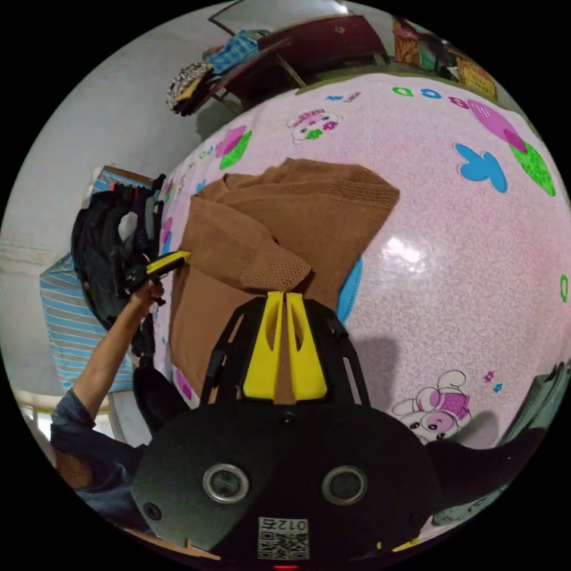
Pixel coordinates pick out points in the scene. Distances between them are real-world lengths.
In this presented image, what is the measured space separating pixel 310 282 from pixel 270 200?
14.5 centimetres

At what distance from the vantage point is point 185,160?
0.589 m

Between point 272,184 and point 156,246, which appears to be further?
point 156,246

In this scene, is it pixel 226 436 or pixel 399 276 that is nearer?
pixel 226 436

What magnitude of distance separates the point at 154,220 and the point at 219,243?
661 millimetres

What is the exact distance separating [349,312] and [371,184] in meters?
0.146

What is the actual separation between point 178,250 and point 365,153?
48.4 cm

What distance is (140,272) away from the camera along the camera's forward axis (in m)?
0.283

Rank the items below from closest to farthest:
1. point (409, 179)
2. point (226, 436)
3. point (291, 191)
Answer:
point (226, 436) → point (409, 179) → point (291, 191)

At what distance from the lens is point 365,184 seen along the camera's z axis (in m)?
0.154

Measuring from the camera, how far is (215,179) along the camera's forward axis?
1.194ft

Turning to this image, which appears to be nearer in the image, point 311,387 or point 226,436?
point 226,436

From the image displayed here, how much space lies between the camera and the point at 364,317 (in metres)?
0.161

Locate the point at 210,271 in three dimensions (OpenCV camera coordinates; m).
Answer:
(-0.143, -0.039, 0.309)

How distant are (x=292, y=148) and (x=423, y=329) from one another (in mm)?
322

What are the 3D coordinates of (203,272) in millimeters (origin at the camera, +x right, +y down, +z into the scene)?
(-167, -40, 328)

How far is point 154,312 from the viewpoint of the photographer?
60.9 centimetres

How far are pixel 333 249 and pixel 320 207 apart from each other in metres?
0.058

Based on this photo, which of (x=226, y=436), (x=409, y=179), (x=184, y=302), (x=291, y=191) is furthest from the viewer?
(x=184, y=302)

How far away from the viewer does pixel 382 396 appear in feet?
0.461

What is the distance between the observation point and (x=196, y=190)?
0.434 m

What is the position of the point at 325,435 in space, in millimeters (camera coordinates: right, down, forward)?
(13, 44, 39)

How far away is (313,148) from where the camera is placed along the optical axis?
20.6 cm
